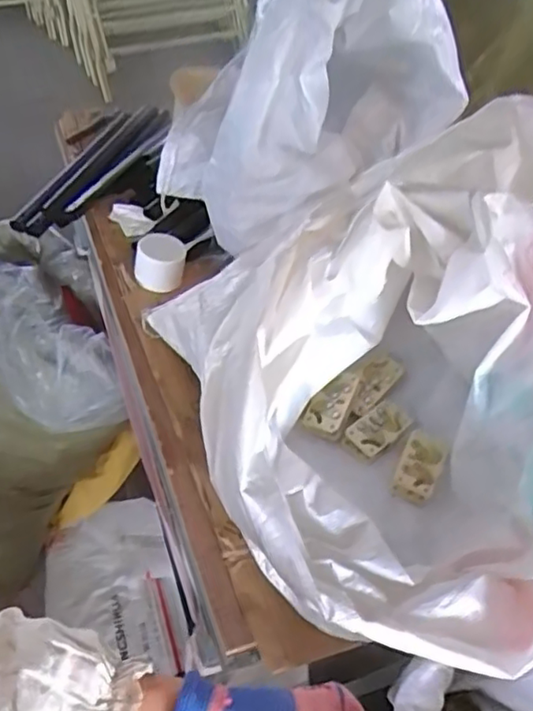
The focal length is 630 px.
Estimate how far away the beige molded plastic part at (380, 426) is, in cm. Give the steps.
Endpoints: (352, 449), (403, 410)
True size: about 7.1 cm
Size in pixels = sqrt((403 - 352)^2 + (449 - 410)^2) = 64 px
Distance = focal length * true size / size in pixels = 630 * 7.1 / 64 = 69.9 cm
